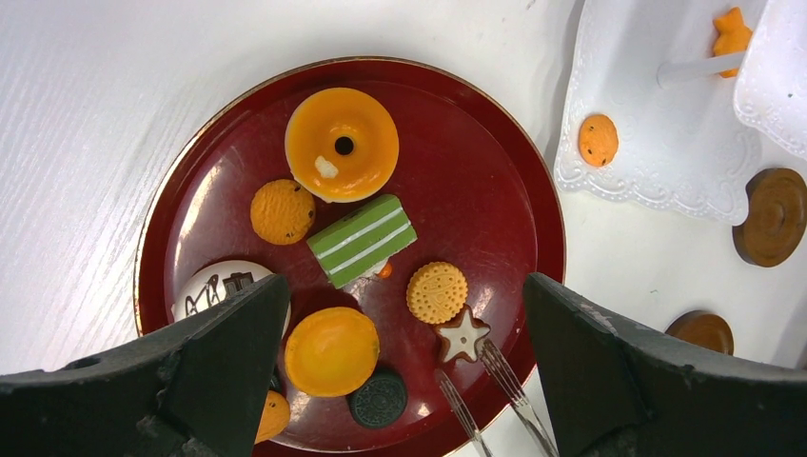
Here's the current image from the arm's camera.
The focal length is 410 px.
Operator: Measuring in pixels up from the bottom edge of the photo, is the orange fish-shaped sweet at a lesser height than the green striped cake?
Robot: no
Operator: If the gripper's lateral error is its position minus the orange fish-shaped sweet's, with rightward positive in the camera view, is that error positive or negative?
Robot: negative
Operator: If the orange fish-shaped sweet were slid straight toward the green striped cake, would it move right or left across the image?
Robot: left
